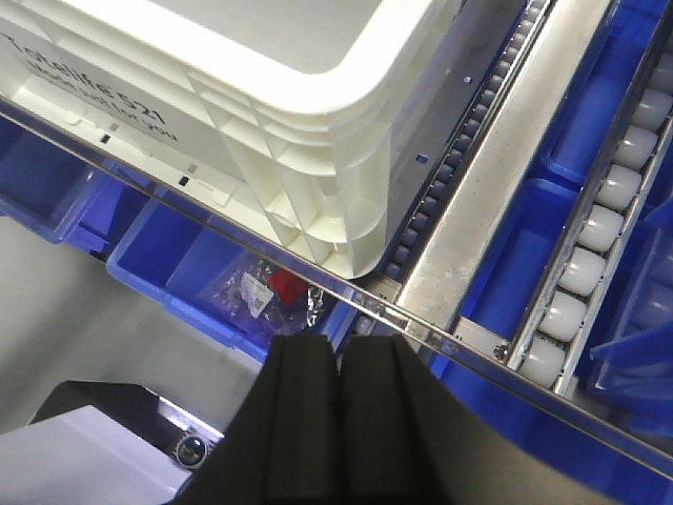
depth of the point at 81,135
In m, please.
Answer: 0.421 metres
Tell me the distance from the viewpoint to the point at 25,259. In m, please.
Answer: 1.165 metres
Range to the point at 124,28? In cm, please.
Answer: 18.2 centimetres
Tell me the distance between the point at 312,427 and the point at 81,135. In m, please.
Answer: 0.409 metres
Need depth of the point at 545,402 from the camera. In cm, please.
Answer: 33.0 centimetres
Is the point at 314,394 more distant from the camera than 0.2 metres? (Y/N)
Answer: N
